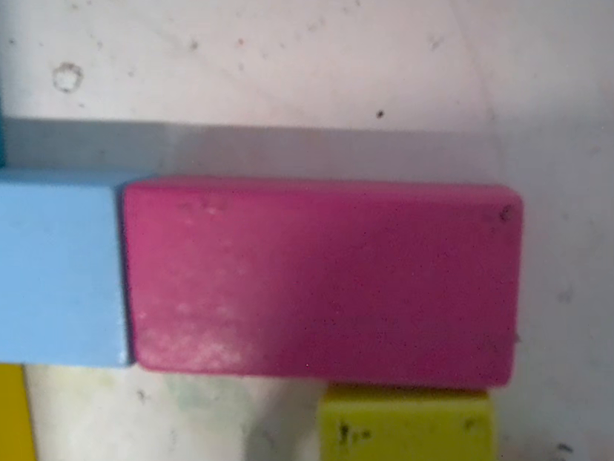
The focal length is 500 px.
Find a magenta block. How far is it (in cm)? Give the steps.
Position in the image: (354, 282)
Edges: (127, 276), (517, 288)
Size in pixels = sqrt((517 - 127)^2 + (288 - 276)^2) = 390 px
Physical size ≈ 5.9 cm
Distance = focal length * physical size / size in pixels = 500 * 5.9 / 390 = 7.6 cm
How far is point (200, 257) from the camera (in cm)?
7.5
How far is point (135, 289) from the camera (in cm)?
7.7
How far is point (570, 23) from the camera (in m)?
0.080
